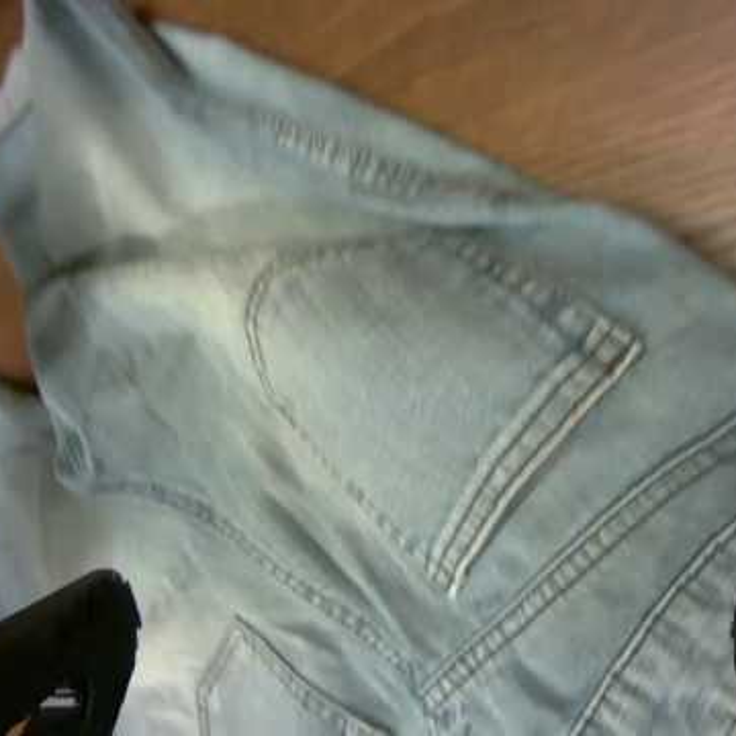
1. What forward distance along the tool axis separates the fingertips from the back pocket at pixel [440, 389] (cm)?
14.9 centimeters.
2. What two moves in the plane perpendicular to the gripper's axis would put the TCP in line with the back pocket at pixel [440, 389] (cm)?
Right by 0.2 centimeters and down by 4.0 centimeters.
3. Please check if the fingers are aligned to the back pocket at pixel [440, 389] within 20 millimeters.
Nope.
